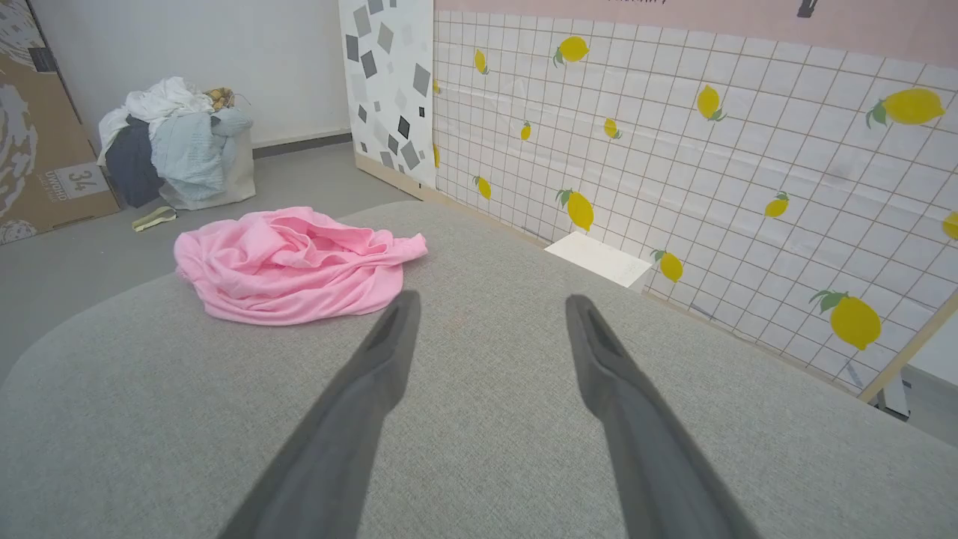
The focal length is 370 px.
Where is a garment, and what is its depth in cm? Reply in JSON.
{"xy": [284, 268], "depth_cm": 31.8}
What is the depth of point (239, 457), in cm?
21.3
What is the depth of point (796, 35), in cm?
50.4
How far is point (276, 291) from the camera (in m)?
0.294
